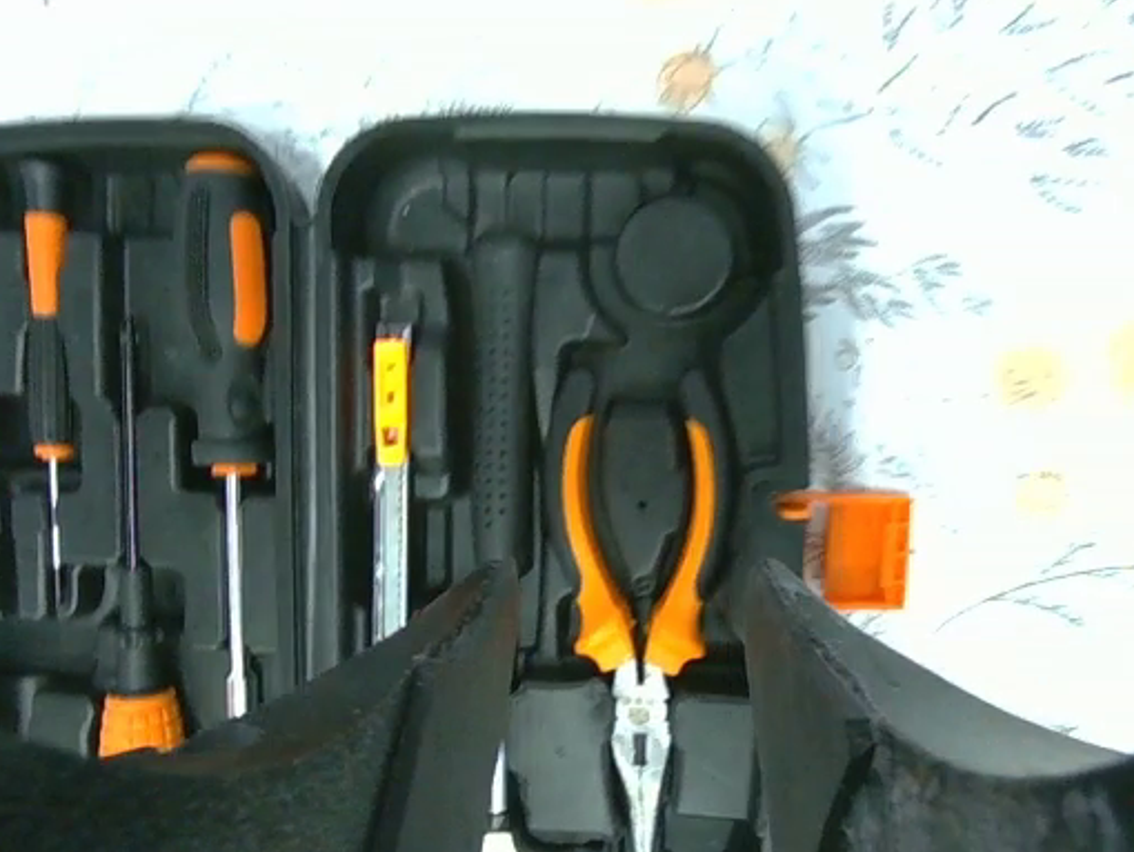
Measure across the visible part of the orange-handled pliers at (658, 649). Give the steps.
Physical size ≈ 3.9 cm
Edge pixels: (577, 649), (703, 649)
Size in pixels = 703 - 577 = 126 px
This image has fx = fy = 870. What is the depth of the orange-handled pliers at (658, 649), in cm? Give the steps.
Depth = focal length · physical size / size in pixels = 870 · 3.9 / 126 = 26.9 cm
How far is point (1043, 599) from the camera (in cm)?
27.6
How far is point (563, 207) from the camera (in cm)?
27.0
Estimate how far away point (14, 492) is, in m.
0.29
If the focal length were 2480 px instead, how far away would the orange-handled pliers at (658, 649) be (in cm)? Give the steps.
Depth = focal length · physical size / size in pixels = 2480 · 3.9 / 126 = 76.8 cm
